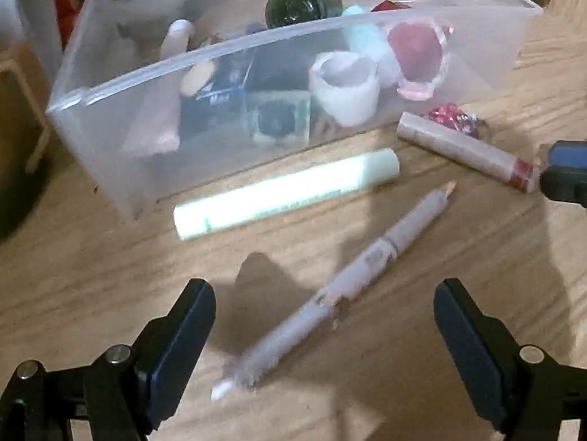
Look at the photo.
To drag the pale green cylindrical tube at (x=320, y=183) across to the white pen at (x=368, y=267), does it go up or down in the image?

Down

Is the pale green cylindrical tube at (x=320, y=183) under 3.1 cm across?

Yes

